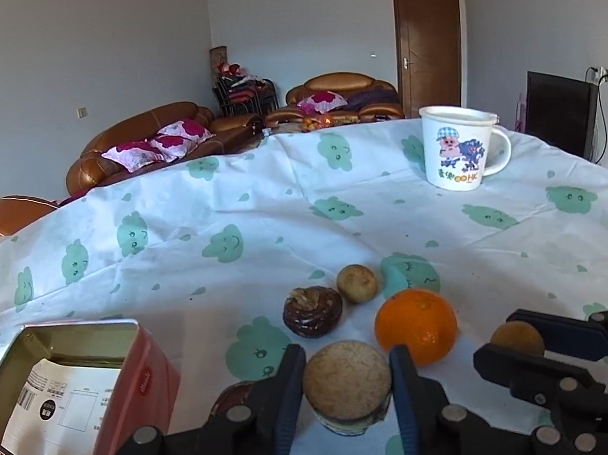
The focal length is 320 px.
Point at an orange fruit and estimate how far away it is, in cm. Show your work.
Position in the image: (414, 318)
Edge pixels: (381, 307), (454, 344)
Apparent size = √((454 - 381)² + (344 - 307)²) = 82 px
True size ≈ 4.6 cm
Depth = focal length × true size / apparent size = 320 × 4.6 / 82 = 18.0 cm
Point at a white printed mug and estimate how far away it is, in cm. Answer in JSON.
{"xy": [461, 140], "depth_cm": 32.9}
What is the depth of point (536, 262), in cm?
24.5
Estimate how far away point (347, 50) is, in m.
3.440
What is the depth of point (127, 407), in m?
0.116
